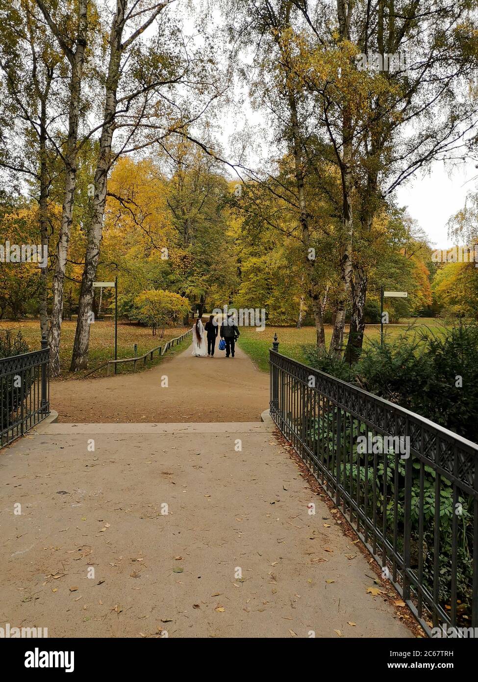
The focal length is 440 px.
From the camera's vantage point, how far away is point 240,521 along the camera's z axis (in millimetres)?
3660

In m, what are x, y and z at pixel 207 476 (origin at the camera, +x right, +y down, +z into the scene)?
(-0.34, 1.46, 4.73)

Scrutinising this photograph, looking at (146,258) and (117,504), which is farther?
(146,258)

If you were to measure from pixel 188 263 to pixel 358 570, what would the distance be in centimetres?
3041

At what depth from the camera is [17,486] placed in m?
4.37

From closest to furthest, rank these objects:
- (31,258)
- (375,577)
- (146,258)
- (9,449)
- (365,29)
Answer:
(375,577) → (9,449) → (365,29) → (31,258) → (146,258)

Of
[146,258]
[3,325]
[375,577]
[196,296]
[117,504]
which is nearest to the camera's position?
[375,577]

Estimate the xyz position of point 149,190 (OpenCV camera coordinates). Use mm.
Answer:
(-5236, -8819, 25703)

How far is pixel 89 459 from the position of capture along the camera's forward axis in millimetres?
5266

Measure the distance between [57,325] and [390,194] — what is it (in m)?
11.6

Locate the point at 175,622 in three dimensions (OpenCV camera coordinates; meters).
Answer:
(-0.35, 1.54, 2.40)

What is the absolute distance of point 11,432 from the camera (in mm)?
6312

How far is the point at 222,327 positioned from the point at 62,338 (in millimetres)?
11368

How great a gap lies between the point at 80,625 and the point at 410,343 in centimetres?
482

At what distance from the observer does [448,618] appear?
2311mm

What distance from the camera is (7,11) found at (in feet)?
42.8

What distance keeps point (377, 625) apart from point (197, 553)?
1293 mm

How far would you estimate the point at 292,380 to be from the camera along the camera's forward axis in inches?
242

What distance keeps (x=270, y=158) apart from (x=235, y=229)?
2782 cm

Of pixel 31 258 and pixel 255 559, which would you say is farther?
pixel 31 258

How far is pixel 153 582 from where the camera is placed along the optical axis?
2.78m

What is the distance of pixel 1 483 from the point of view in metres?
4.43

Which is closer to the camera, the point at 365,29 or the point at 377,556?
the point at 377,556
